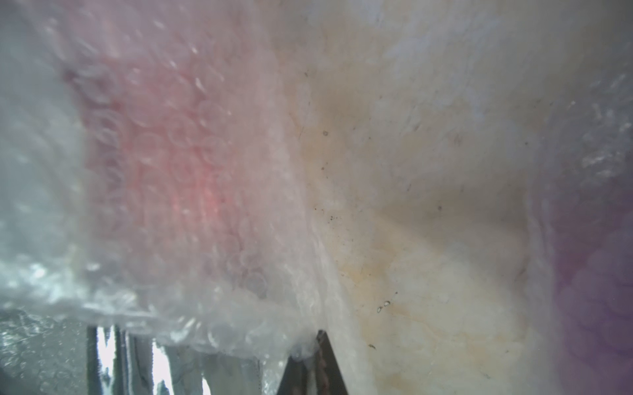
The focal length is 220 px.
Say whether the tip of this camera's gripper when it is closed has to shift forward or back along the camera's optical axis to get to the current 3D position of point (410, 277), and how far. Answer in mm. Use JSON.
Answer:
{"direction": "forward", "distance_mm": 48}

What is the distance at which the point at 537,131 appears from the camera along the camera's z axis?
107 millimetres

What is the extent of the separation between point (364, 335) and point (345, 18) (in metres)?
0.192

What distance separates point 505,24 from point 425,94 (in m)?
0.040

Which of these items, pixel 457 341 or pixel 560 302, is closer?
pixel 560 302

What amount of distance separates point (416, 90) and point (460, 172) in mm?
48

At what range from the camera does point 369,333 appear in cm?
16.2

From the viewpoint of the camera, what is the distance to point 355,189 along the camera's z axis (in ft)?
0.465

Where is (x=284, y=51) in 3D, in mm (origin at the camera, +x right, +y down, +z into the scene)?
(-17, -88, 135)

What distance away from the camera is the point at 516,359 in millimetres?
133

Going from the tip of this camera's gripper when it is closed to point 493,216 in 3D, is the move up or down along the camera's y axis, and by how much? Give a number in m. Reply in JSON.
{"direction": "up", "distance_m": 0.045}

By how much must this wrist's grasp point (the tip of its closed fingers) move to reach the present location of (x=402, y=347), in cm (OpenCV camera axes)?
(6.2, 4.3, 6.1)

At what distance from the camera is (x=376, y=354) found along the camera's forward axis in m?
0.164

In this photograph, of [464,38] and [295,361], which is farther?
[464,38]

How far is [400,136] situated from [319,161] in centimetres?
5.0

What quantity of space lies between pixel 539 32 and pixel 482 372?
0.583 feet

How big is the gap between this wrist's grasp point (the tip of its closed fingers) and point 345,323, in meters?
0.081

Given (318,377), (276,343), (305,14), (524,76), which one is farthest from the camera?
(276,343)

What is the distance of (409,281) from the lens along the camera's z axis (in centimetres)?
14.4

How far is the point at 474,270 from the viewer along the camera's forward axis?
0.426ft

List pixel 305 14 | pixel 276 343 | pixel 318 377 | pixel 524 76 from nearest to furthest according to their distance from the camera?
pixel 318 377, pixel 524 76, pixel 305 14, pixel 276 343

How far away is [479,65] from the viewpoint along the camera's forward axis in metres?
0.109

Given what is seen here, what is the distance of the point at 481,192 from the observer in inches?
4.73

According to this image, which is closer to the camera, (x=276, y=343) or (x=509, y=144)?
(x=509, y=144)

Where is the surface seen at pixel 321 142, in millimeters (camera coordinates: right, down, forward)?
(5, -37, 141)

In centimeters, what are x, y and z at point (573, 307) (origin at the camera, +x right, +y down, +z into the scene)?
(14.0, 5.1, 11.9)

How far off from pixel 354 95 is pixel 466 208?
0.285ft
